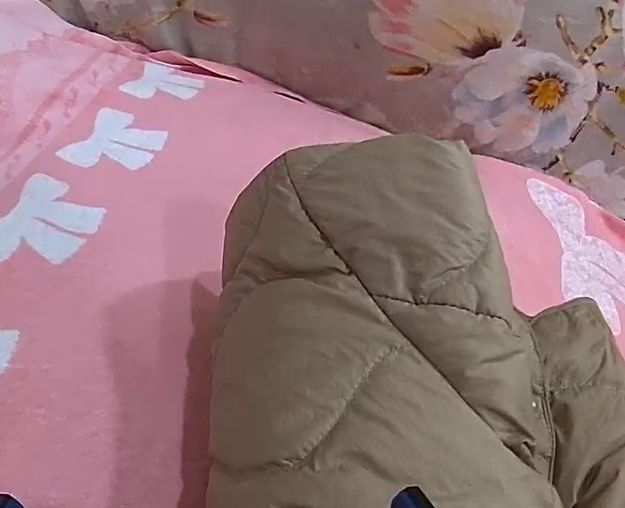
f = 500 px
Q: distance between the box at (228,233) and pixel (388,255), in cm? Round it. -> This photo doesn't show any box.
Can you measure pixel (194,269) to pixel (361,221), in cm? Round it. -> ~20cm
